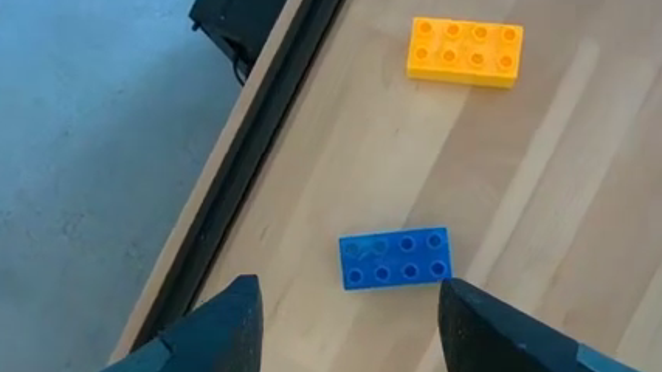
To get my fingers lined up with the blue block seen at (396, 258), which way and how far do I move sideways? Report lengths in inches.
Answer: It's 1.7 in right.
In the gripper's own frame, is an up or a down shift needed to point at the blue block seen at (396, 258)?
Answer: Move down.
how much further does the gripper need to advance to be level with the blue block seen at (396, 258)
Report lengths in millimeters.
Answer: 175 mm from the fingertips.
